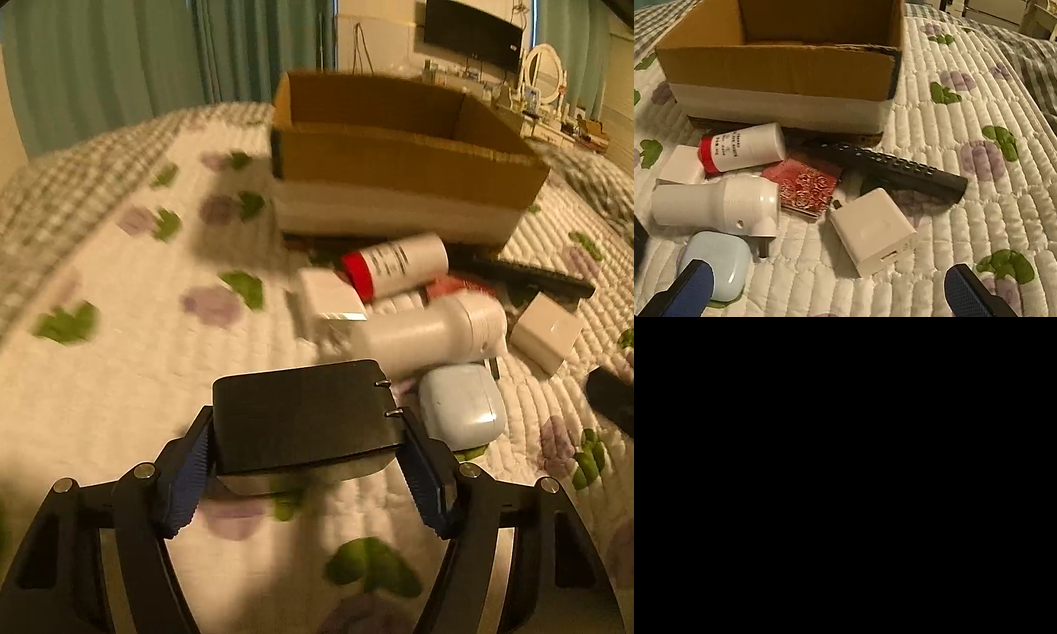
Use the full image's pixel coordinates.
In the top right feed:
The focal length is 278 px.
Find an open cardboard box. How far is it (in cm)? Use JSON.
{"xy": [786, 74], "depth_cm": 20.1}
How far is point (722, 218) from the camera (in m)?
0.18
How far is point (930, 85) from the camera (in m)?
0.31
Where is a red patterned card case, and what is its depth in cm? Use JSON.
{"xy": [806, 187], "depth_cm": 23.7}
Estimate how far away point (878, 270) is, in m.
0.20
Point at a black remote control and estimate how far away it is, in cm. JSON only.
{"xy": [889, 169], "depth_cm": 22.3}
